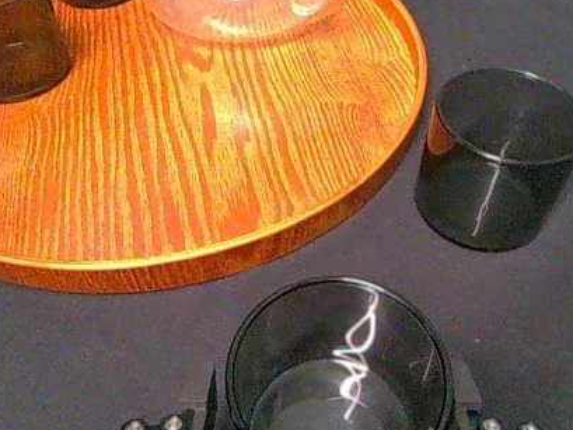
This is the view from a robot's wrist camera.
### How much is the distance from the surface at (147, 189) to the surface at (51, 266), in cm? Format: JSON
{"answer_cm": 6.7}

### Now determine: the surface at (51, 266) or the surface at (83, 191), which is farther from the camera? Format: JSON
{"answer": "surface at (83, 191)"}

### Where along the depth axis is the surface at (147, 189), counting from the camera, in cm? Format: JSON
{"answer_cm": 28.0}

